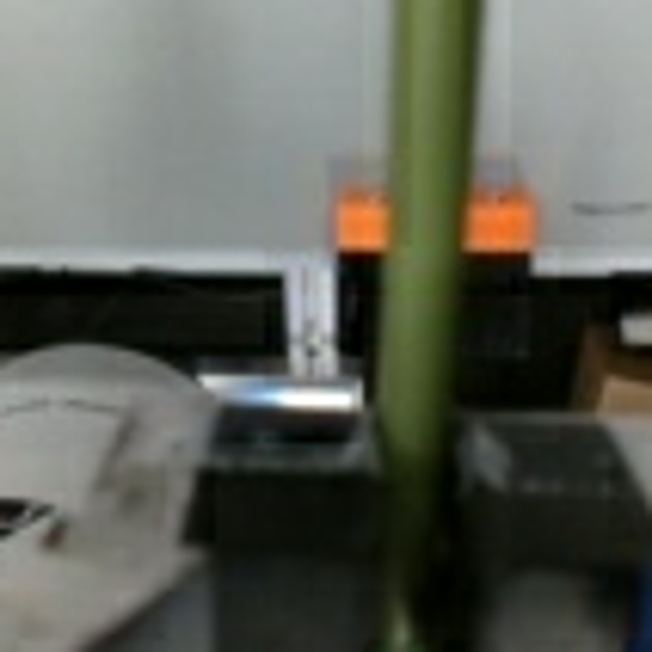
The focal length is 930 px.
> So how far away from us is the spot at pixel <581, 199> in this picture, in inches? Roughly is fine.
11 inches
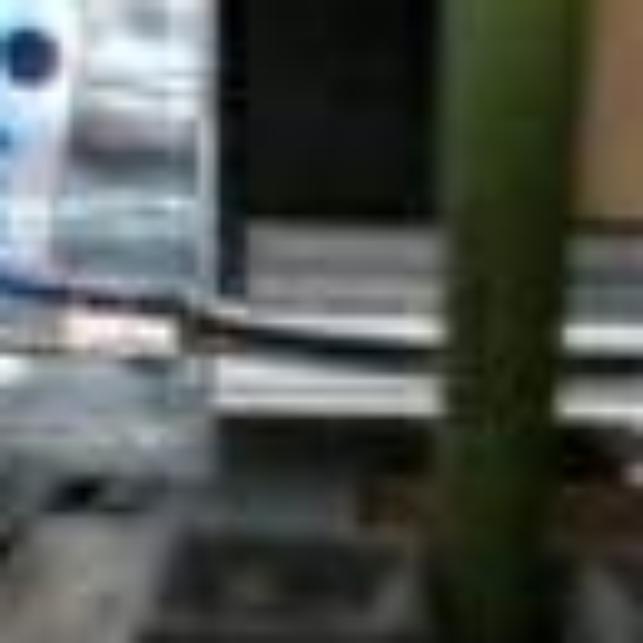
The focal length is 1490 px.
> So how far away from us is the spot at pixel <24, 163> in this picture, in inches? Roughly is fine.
16 inches
